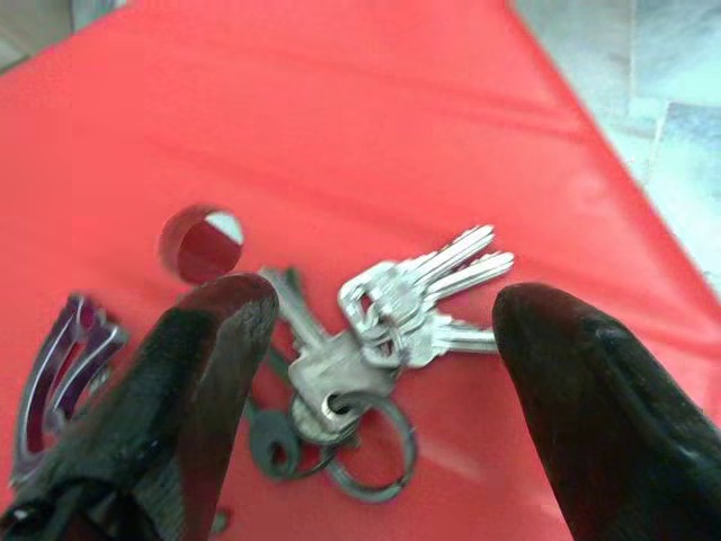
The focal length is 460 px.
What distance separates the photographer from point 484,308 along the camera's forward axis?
0.12 m

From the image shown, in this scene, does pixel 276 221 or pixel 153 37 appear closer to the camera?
pixel 276 221

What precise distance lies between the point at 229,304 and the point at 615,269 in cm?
9.6

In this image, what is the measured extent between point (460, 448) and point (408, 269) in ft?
0.15

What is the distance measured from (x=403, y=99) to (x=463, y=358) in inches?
3.36

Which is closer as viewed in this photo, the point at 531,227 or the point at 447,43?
the point at 531,227

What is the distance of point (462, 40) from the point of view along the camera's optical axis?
0.491 feet

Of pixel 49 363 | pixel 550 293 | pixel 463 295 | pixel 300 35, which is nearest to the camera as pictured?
pixel 550 293

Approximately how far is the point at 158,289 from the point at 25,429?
56 millimetres

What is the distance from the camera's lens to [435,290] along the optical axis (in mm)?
124

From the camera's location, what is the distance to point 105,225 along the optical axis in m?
0.17

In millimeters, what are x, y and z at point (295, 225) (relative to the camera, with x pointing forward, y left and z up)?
(144, 20, 13)

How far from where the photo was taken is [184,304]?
7.4 centimetres

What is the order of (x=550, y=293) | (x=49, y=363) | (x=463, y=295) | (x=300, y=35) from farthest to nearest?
(x=300, y=35) → (x=49, y=363) → (x=463, y=295) → (x=550, y=293)

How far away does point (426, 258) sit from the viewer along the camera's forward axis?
5.02 inches

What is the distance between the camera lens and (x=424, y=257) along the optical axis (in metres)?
0.13

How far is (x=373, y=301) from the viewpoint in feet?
0.41

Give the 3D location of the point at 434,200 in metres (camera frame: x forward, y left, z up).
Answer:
(0.134, -0.022, 0.020)

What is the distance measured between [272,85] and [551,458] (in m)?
0.15

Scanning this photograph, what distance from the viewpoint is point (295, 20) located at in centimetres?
17.1

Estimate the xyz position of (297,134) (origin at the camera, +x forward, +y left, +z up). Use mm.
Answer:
(155, 21, 45)

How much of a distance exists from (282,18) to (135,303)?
119 millimetres

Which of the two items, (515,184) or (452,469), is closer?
(452,469)
